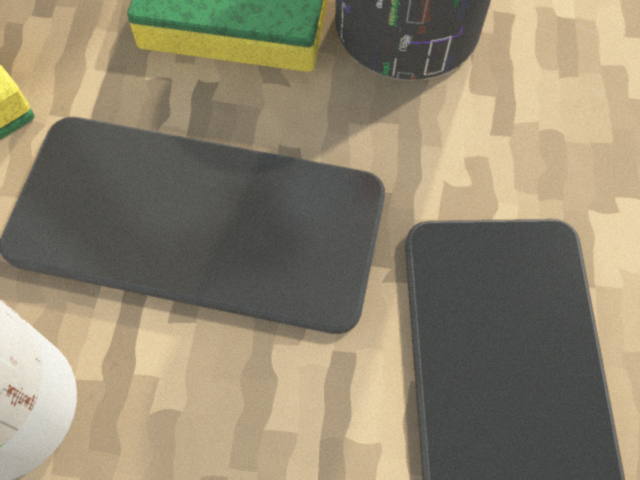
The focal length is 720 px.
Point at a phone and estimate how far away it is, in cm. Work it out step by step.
Location: (198, 223)
Endpoints: (23, 186), (372, 257)
Size in the image = sqrt((372 - 23)**2 + (257 - 186)**2) = 356 px
Real size ~ 15.8 cm
Depth = focal length * real size / size in the image = 720 * 15.8 / 356 = 32.0 cm
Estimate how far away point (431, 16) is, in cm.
31.1
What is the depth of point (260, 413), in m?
0.287
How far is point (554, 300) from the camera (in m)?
0.299
